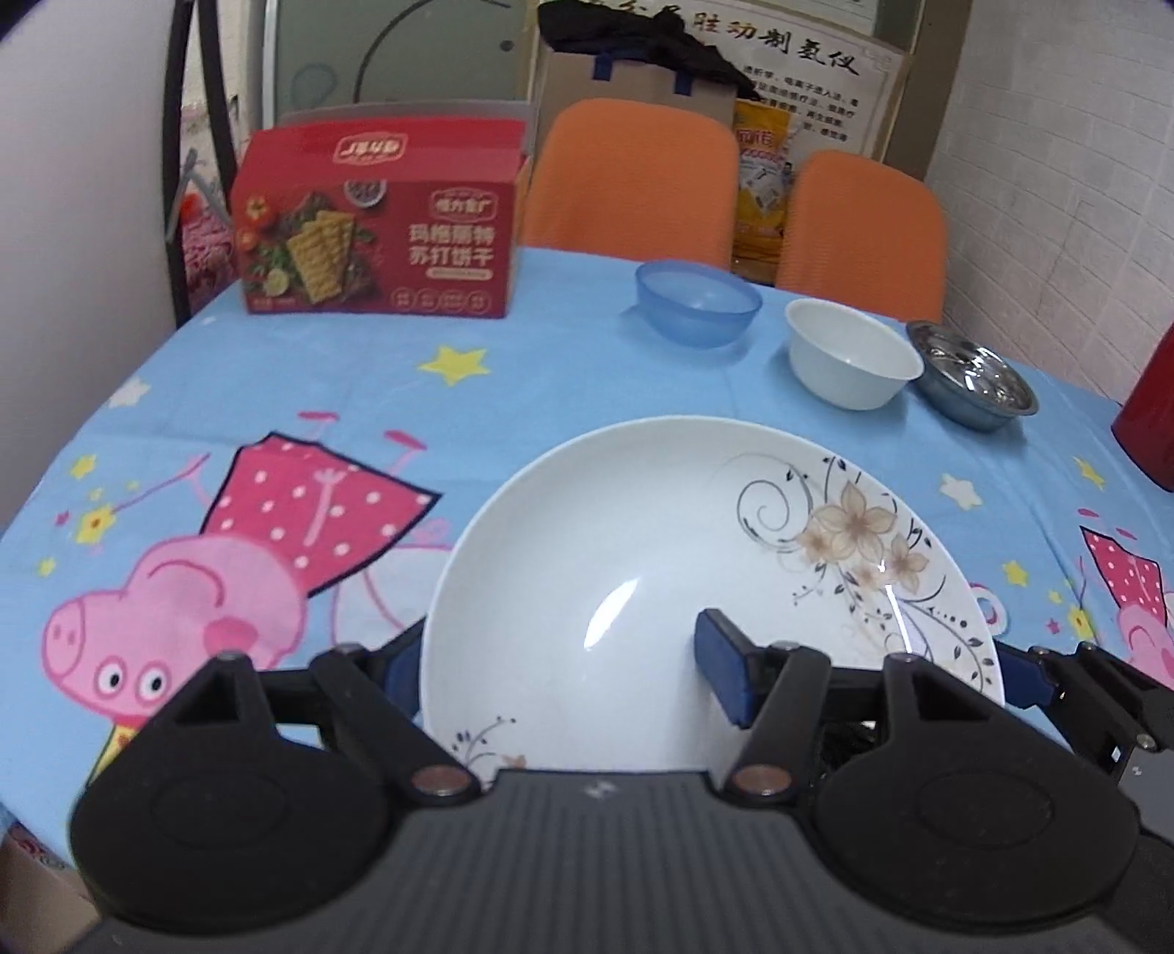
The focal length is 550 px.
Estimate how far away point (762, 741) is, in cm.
6.9
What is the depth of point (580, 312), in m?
0.411
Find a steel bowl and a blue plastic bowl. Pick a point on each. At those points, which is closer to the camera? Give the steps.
Steel bowl: at (963, 365), depth ≈ 42.0 cm
Blue plastic bowl: at (706, 319), depth ≈ 35.8 cm
Depths: 35.8 < 42.0
Answer: blue plastic bowl
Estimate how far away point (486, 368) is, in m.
0.338
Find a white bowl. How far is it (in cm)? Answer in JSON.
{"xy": [841, 376], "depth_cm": 33.7}
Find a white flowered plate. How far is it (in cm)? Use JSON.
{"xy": [572, 591], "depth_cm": 15.5}
